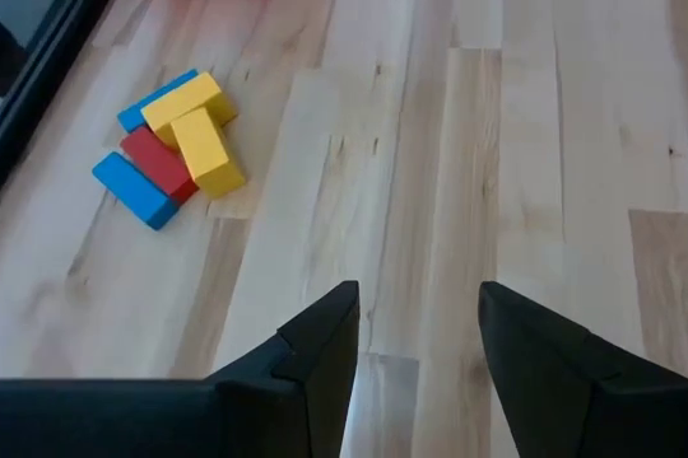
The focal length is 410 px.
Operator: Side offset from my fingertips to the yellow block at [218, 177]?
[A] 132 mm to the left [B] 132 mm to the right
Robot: [A]
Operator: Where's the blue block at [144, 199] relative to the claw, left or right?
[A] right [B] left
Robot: [B]
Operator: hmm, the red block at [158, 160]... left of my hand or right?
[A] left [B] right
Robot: [A]
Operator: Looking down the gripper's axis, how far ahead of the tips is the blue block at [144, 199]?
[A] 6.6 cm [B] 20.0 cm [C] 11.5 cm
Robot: [B]
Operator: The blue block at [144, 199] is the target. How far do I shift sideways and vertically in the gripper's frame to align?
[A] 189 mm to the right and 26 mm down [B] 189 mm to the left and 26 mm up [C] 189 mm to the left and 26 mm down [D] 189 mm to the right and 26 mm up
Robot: [C]
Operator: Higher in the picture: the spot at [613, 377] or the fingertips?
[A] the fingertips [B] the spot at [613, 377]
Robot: [A]
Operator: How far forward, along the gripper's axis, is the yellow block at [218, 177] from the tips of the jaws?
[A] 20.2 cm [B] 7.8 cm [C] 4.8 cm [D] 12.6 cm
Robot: [A]
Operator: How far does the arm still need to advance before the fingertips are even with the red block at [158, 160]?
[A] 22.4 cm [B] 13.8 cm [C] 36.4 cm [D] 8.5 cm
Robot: [A]
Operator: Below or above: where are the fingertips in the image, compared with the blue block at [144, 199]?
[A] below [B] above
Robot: [A]
